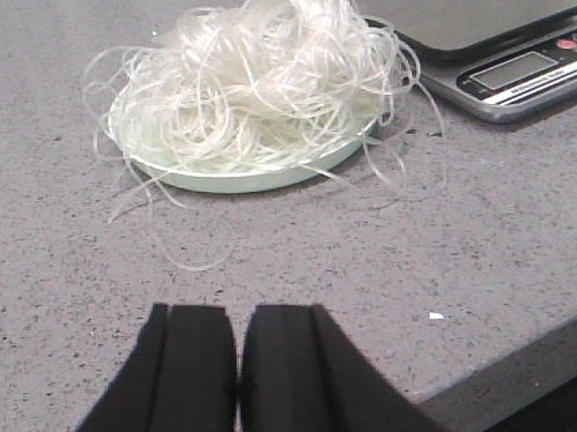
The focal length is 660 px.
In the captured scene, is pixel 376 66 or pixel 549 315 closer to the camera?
pixel 549 315

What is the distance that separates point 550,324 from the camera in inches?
11.79

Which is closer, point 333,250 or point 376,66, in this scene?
point 333,250

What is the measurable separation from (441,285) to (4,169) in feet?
0.953

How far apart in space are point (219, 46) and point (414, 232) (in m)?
0.151

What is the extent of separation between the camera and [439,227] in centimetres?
35.4

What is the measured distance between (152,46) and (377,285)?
35.1 centimetres

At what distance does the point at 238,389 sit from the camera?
0.319 ft

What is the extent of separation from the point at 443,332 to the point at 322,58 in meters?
0.166

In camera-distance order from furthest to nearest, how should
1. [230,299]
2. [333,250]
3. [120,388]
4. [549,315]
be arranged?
[333,250] → [230,299] → [549,315] → [120,388]

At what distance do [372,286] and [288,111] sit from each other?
11.4cm

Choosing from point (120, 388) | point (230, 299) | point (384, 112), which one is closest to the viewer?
point (120, 388)

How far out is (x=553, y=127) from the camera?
418mm

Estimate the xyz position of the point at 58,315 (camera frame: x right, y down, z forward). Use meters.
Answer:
(-0.113, 0.049, 0.322)

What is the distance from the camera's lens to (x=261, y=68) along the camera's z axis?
378mm

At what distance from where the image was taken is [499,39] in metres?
0.449

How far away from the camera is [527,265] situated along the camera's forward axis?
327 millimetres

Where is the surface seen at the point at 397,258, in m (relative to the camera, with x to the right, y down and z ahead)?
(0.054, 0.021, 0.337)

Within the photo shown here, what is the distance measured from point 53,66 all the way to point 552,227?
1.369 ft

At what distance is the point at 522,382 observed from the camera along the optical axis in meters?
0.305

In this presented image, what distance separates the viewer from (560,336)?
0.303 m

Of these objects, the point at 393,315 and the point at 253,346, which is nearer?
the point at 253,346

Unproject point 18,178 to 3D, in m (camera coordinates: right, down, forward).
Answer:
(-0.176, -0.024, 0.421)
